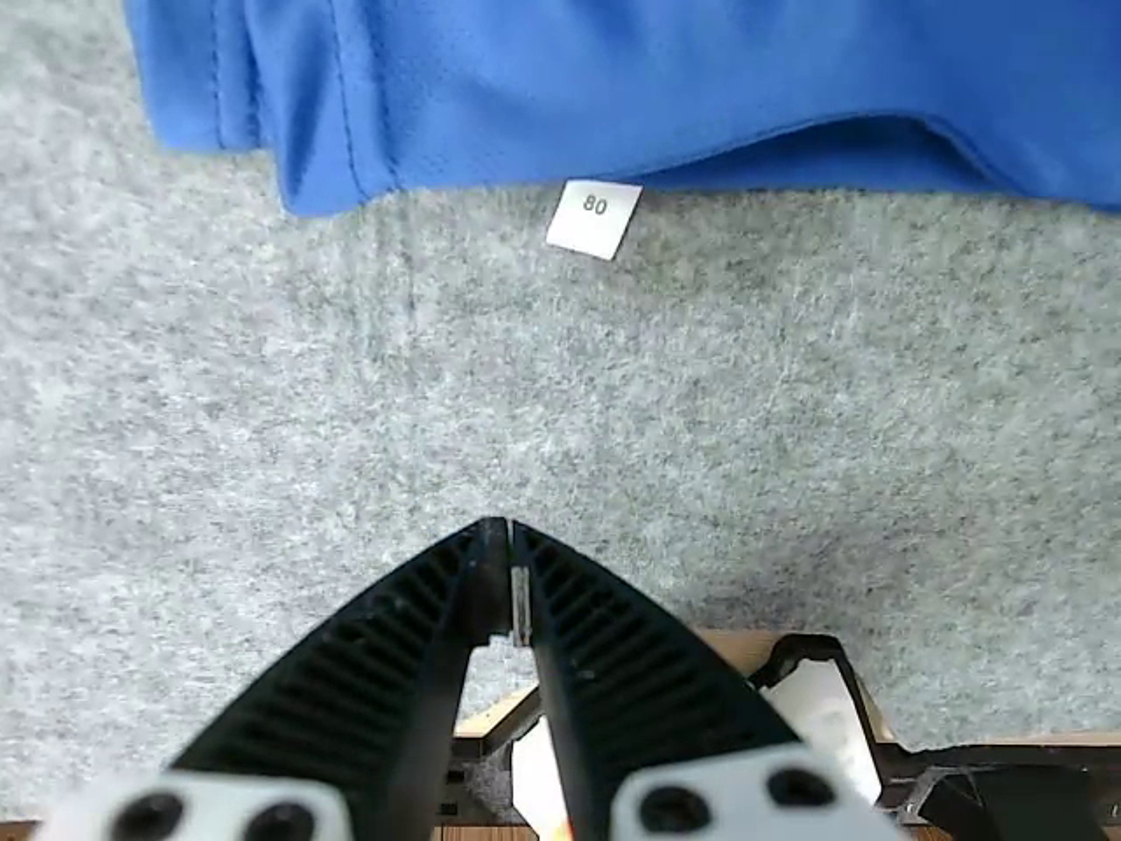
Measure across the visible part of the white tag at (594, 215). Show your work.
Actual size ≈ 1.4 cm
Edge pixels: (558, 203), (626, 226)
Size in the image = √((626 - 558)² + (226 - 203)²) = 72 px
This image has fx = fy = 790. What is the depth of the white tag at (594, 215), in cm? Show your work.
Distance from the camera = focal length × actual size / size in the image = 790 × 1.4 / 72 = 15.4 cm
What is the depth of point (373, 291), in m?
0.160
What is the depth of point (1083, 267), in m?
0.167
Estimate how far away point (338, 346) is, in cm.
16.6
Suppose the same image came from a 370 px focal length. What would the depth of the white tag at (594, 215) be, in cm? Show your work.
Distance from the camera = focal length × actual size / size in the image = 370 × 1.4 / 72 = 7.2 cm
